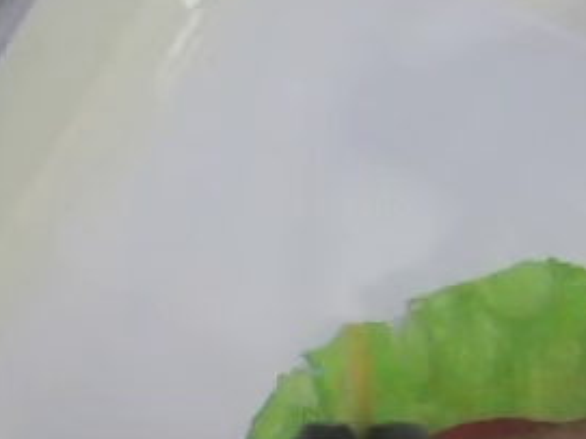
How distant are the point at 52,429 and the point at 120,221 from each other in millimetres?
55

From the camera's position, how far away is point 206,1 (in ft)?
0.954

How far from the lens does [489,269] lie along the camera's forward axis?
230 mm

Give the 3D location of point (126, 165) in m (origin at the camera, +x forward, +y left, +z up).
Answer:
(0.284, 0.044, 0.014)

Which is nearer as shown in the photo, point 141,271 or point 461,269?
point 461,269

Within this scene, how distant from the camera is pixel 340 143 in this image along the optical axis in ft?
0.847

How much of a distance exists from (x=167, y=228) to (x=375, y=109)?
0.061 meters

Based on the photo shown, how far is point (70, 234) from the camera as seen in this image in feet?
0.933

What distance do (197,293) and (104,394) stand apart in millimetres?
34

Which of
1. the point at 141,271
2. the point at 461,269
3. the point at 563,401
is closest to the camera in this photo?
the point at 563,401

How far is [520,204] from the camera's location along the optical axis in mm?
233

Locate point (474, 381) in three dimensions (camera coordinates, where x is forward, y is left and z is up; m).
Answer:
(0.199, -0.035, -0.031)

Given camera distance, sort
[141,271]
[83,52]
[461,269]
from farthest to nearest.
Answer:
[83,52]
[141,271]
[461,269]

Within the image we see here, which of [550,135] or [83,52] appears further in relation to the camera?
[83,52]

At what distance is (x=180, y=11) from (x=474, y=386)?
14.4cm

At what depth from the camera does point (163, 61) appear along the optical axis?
0.952 ft

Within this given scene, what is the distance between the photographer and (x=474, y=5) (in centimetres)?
25.5

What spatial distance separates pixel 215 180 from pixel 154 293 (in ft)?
0.106

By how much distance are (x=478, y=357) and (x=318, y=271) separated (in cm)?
5.8

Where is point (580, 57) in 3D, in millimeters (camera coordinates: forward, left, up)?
(239, -65, 37)

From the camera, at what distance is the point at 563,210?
0.228 metres

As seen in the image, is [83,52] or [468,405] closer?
[468,405]

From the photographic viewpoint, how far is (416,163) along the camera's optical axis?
247mm
